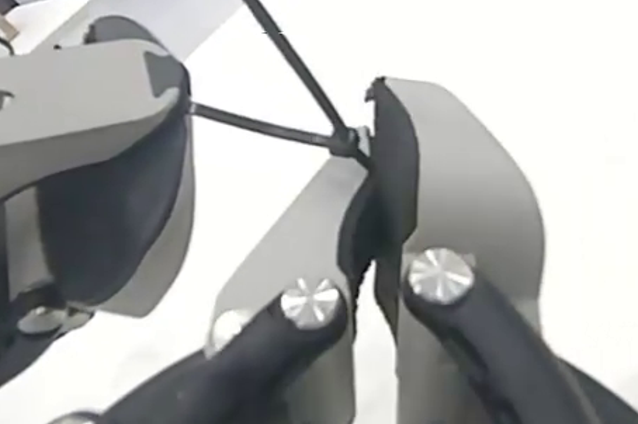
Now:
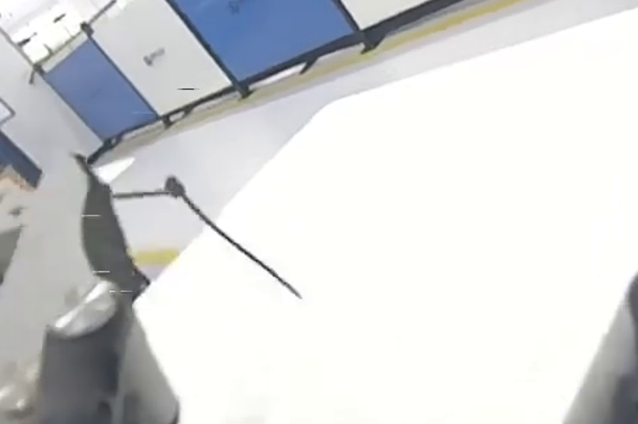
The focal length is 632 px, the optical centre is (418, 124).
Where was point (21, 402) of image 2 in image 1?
moved
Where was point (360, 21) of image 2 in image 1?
out of view
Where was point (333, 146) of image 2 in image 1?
out of view
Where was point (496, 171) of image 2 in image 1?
out of view
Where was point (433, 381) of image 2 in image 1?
hidden
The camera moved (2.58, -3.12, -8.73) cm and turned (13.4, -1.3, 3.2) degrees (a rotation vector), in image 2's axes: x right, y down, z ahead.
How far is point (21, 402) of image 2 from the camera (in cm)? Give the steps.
Same point in image 1: it moved, so can't triangulate
Estimated depth ≈ 7.7 cm
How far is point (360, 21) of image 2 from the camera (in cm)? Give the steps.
Same point in image 1: out of view, so can't triangulate
Estimated depth ≈ 306.1 cm
